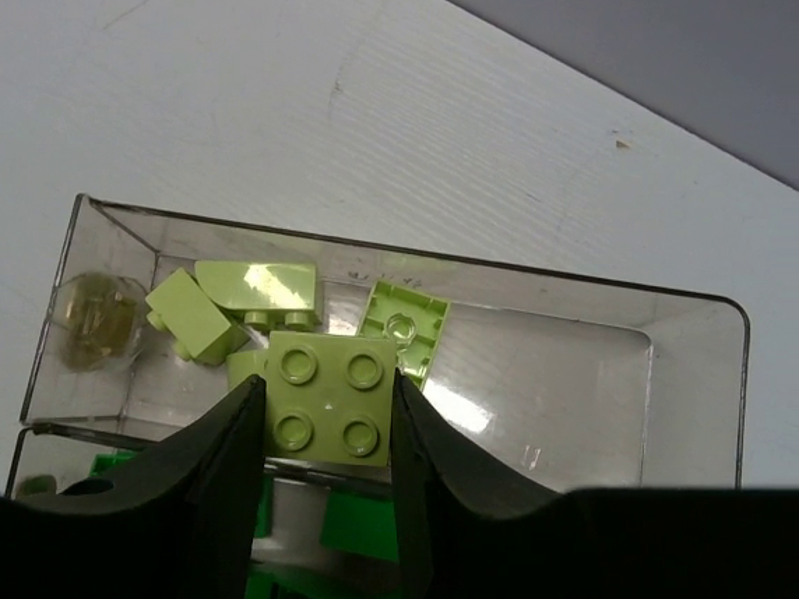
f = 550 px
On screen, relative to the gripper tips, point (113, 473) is lower.
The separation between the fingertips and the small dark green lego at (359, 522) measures 7.0 cm.
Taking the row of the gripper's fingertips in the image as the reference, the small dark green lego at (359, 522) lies below it.
